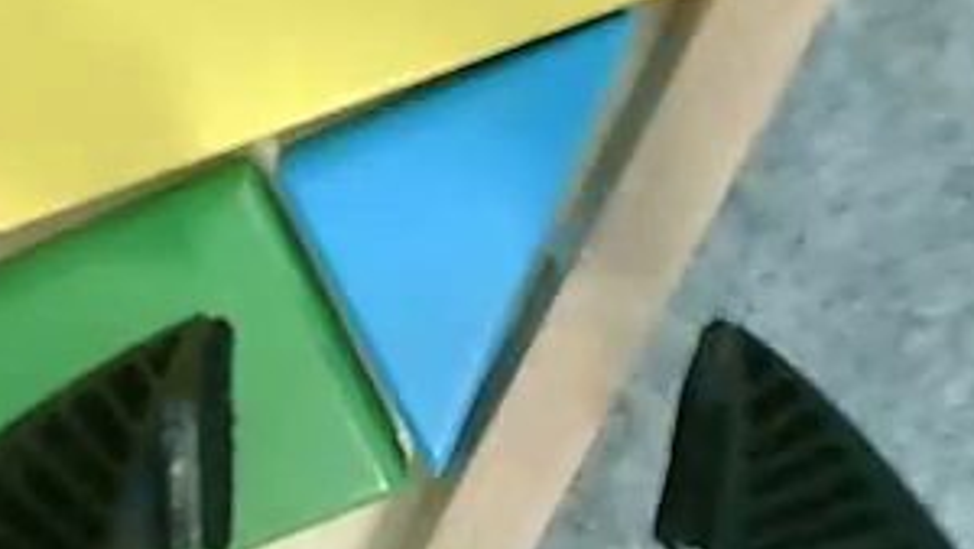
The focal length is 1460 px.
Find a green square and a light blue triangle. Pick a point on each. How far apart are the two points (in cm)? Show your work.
Green square: pixel (17, 329), depth ≈ 13.3 cm
Light blue triangle: pixel (430, 199), depth ≈ 13.0 cm
Difference across the image ≈ 3.9 cm
Depth difference = 13.3 − 13.0 = 0.3 cm
Straight-line distance = √(difference across the image² + depth difference²) = √(3.9² + 0.3²) = 3.9 cm
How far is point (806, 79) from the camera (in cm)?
13.7
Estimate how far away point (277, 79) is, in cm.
12.7
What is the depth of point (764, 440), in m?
0.10
